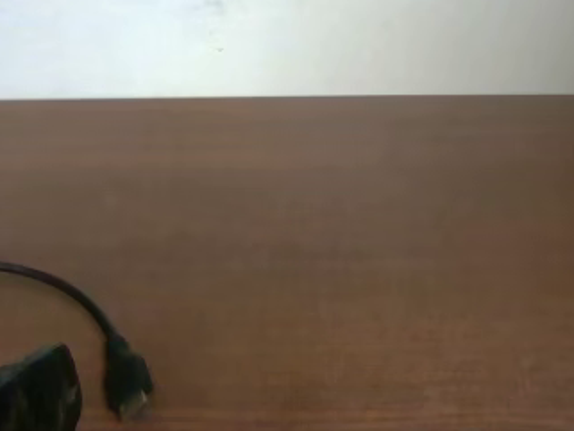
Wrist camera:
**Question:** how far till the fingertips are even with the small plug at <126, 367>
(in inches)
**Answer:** 6.0

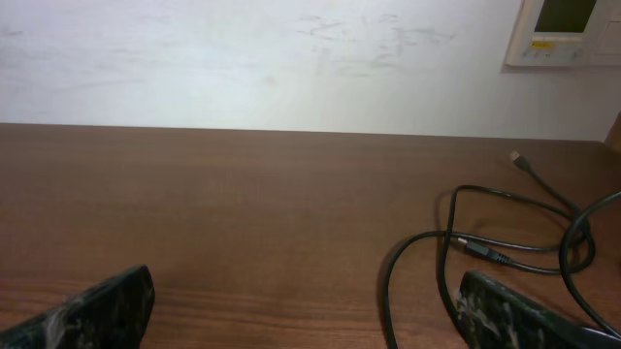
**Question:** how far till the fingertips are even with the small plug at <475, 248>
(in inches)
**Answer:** 7.9

